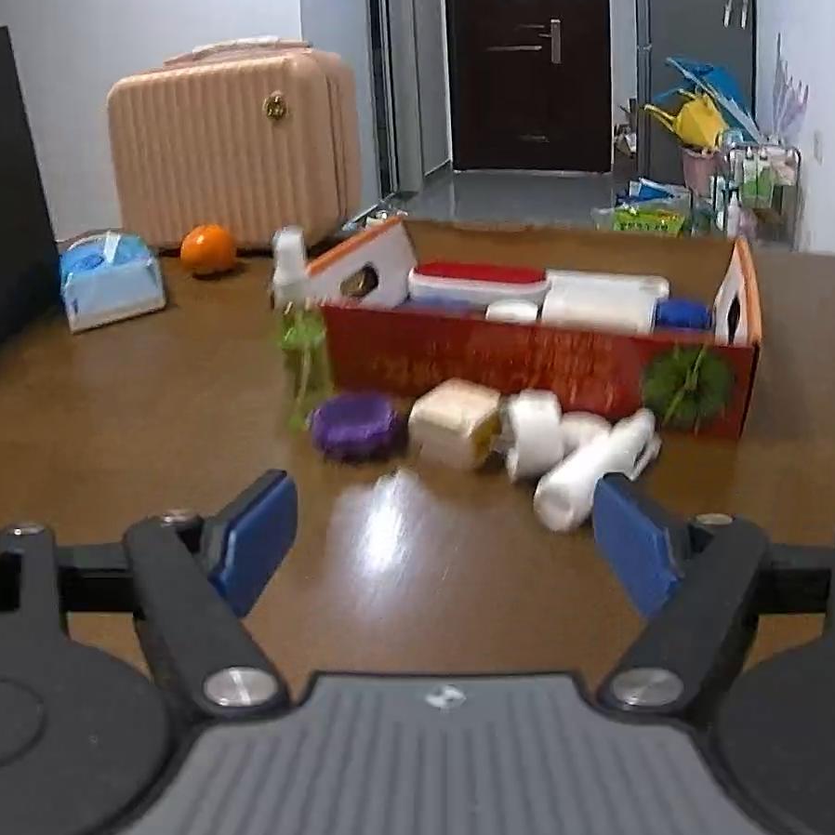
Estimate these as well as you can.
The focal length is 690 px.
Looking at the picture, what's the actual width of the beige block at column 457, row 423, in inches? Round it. 2 inches
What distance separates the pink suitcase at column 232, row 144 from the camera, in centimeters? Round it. 74 centimeters
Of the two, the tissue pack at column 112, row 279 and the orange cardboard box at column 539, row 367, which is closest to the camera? the orange cardboard box
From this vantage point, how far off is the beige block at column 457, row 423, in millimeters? 376 millimeters
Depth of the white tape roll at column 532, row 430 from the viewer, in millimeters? 356 millimeters
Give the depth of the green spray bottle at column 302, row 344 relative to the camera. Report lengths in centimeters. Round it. 41 centimeters
